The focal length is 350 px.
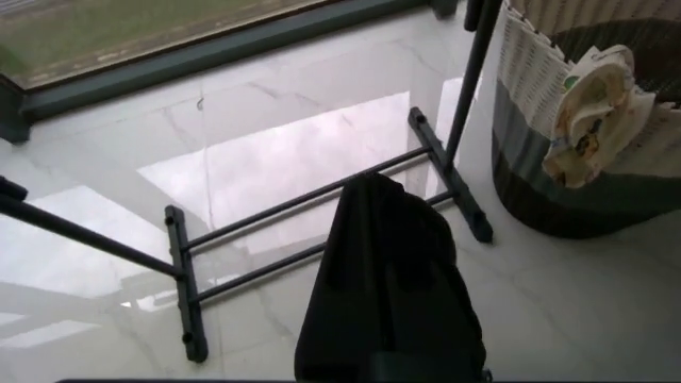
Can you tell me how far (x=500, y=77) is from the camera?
2.055 ft

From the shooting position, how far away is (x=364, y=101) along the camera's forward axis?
1.045 metres

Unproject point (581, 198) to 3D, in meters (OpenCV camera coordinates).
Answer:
(0.448, 0.009, 0.623)

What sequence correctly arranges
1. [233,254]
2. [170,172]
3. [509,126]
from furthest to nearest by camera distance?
[170,172]
[233,254]
[509,126]

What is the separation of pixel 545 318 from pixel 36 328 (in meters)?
1.209

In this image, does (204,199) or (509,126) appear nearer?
(509,126)

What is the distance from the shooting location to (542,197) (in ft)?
2.253

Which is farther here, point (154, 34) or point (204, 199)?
point (154, 34)

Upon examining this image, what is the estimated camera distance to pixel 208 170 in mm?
1008

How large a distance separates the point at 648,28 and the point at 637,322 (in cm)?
58.1

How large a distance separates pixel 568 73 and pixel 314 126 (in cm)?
68.9

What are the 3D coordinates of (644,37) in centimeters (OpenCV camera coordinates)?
(59.0, -29.7, 65.4)

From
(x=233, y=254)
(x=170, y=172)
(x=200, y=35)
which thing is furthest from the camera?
(x=200, y=35)

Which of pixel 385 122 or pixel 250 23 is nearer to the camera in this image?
pixel 385 122

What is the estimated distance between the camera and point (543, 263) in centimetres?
78.2

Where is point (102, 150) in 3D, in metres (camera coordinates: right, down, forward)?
(-0.737, -0.136, 1.093)

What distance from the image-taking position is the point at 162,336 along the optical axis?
2.684ft

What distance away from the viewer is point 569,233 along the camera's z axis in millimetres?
765

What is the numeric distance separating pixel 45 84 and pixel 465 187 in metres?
1.393

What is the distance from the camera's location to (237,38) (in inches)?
45.74

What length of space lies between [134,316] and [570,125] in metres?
0.972

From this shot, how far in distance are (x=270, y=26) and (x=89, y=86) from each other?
63.9 cm

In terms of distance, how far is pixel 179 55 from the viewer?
1.165 m
